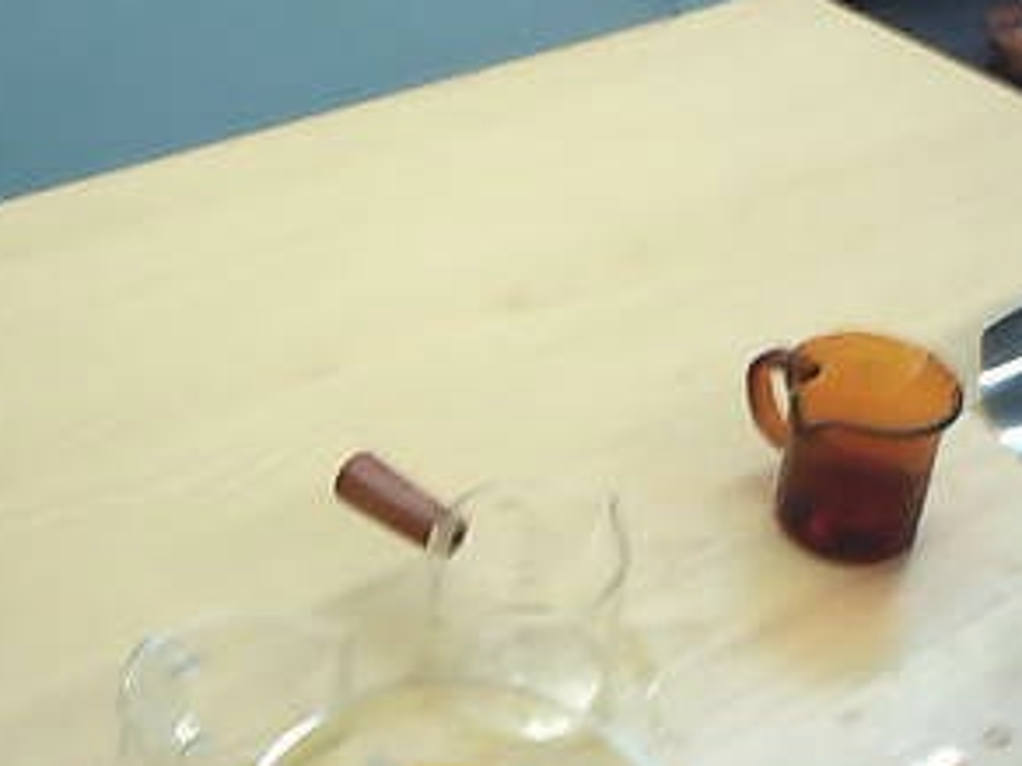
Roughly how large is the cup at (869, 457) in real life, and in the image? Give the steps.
True size: about 7.7 cm
Edge pixels: (839, 335), (893, 552)
Size in the image = sqrt((893 - 839)^2 + (552 - 335)^2) = 224 px
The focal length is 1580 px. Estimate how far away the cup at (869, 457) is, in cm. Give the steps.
Depth = focal length * true size / size in the image = 1580 * 7.7 / 224 = 54.3 cm
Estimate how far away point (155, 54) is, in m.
2.040
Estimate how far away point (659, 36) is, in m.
0.903
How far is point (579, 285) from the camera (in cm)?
68.8
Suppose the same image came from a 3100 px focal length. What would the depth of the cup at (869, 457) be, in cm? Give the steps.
Depth = focal length * true size / size in the image = 3100 * 7.7 / 224 = 106.6 cm
